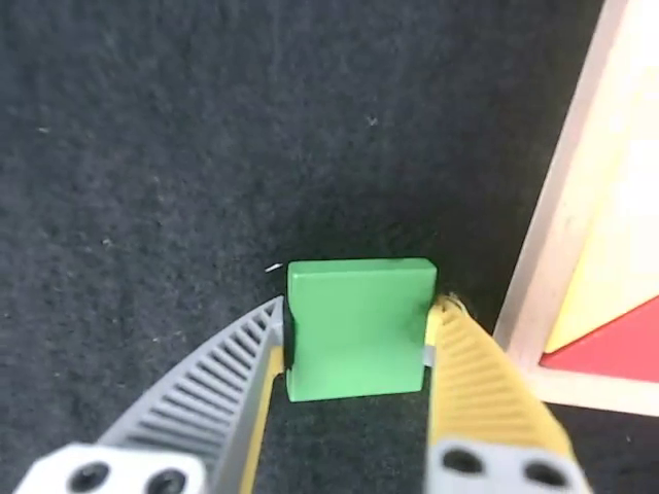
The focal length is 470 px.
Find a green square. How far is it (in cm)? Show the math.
Location: (360, 309)
Edge pixels: (295, 329), (424, 329)
Span in the image = 424 − 295 = 129 px
Physical span ≈ 3.1 cm
Distance = focal length × physical span ÷ span in the image = 470 × 3.1 ÷ 129 = 11.3 cm
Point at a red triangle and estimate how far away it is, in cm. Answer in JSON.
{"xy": [621, 349], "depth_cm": 11.8}
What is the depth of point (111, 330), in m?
0.122
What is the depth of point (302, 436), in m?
0.133
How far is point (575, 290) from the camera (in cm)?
11.3
